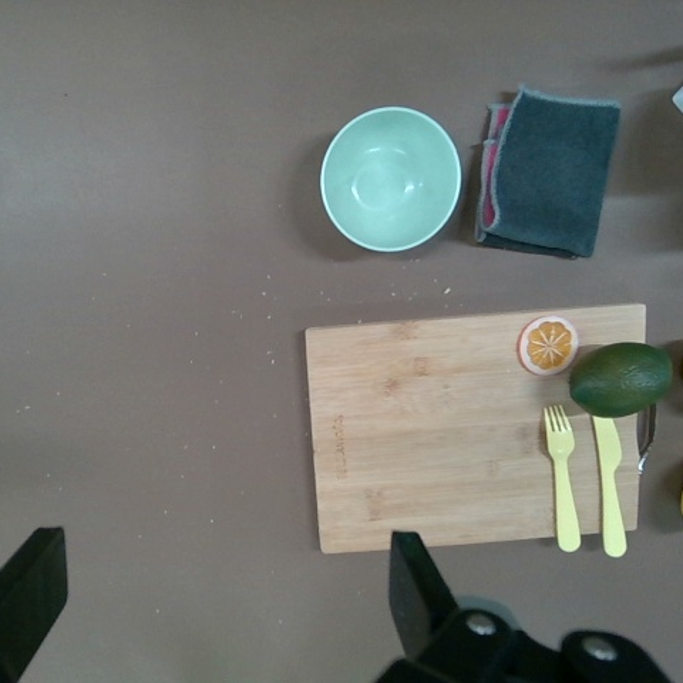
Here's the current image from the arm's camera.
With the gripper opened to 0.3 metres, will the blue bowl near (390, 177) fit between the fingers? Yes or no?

yes

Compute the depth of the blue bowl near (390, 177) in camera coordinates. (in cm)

50.7 centimetres, roughly.

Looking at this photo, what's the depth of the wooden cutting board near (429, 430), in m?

It's about 0.549 metres away.

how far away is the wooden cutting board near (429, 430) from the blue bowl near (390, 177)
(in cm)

approx 24.9 centimetres

